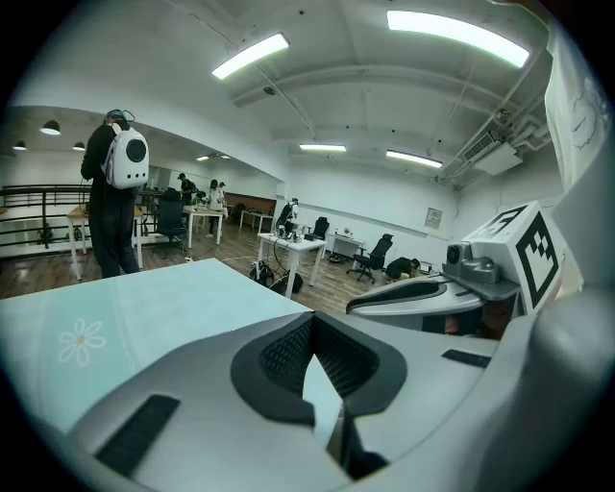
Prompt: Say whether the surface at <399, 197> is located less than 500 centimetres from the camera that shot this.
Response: yes

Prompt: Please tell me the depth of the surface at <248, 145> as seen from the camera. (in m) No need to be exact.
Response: about 3.10 metres

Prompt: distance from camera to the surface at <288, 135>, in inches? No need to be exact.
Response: about 138 inches

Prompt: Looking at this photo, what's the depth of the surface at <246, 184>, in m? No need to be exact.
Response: about 5.08 metres

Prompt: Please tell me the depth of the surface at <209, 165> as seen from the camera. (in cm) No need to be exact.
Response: about 455 centimetres

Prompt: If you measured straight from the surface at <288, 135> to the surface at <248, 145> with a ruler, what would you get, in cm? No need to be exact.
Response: about 118 centimetres

